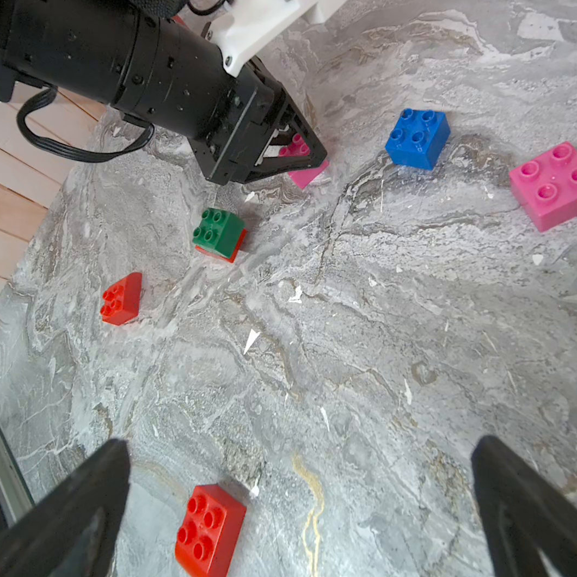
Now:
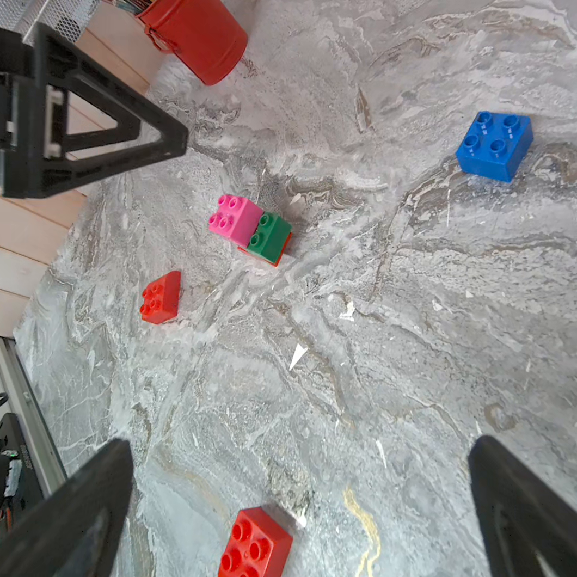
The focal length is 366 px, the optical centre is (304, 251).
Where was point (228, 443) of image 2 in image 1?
[187, 429]
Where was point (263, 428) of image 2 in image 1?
[219, 411]
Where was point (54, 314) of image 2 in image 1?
[13, 327]
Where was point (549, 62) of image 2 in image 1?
[463, 66]
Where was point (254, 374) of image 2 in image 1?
[211, 362]
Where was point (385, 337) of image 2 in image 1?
[328, 314]
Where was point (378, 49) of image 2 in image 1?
[323, 58]
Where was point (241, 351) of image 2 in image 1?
[200, 342]
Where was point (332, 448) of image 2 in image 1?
[282, 420]
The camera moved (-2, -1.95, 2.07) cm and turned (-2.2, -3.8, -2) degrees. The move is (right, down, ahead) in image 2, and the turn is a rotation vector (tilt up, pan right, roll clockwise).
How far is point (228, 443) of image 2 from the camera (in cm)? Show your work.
Match in image 1: (187, 429)
Lens distortion: small, but non-square pixels can throw off triangulation
Estimated depth: about 28.0 cm
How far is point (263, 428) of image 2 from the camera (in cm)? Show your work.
Match in image 1: (219, 411)
Lens distortion: small, but non-square pixels can throw off triangulation
Estimated depth: about 26.8 cm
